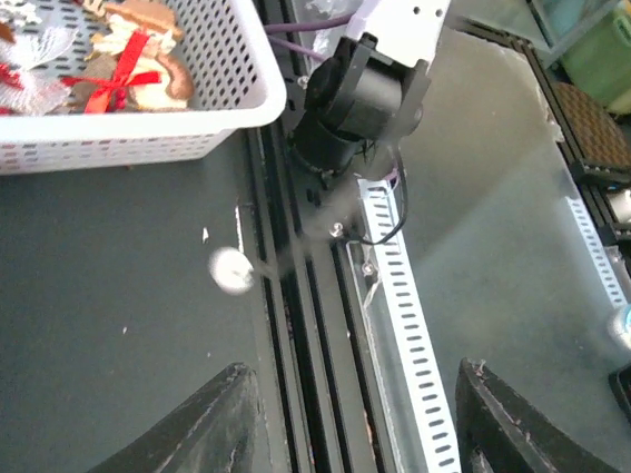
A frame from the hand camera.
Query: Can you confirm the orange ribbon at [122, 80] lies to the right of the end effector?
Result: No.
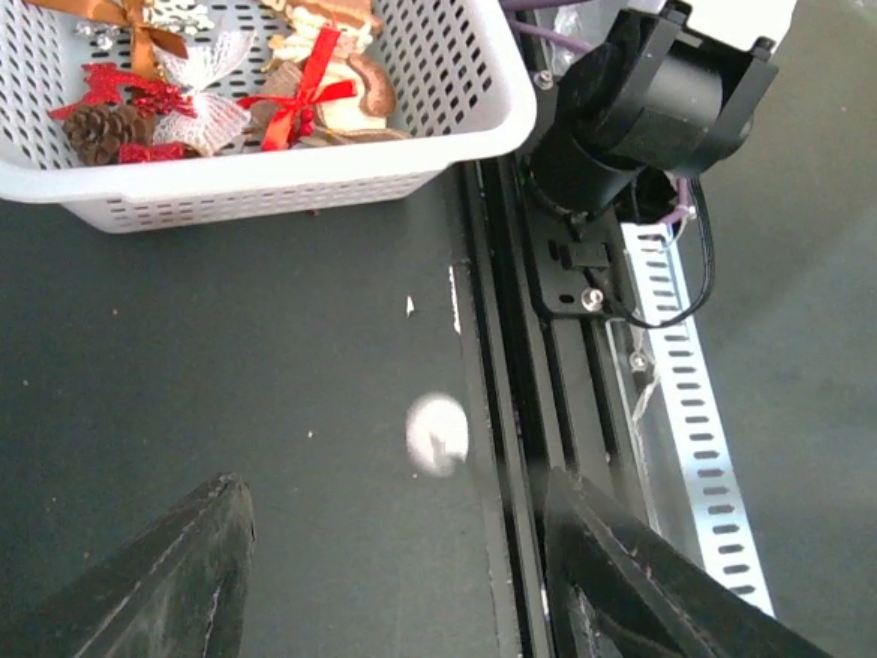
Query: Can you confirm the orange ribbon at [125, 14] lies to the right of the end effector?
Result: No.
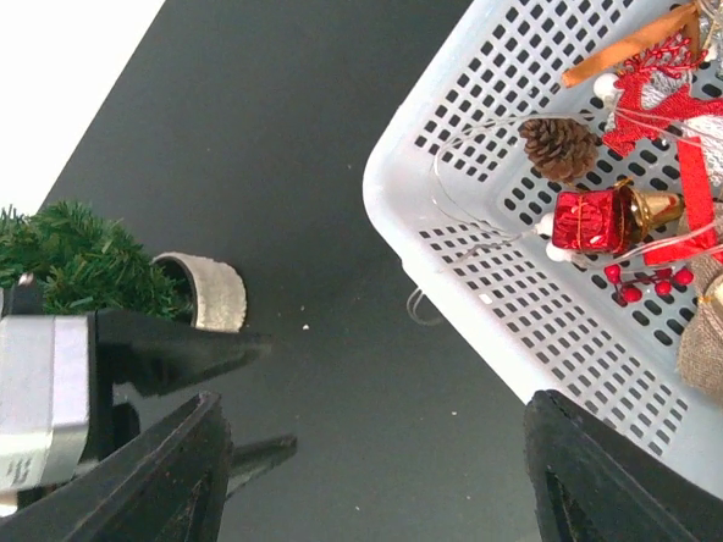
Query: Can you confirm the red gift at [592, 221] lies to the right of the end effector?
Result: Yes.
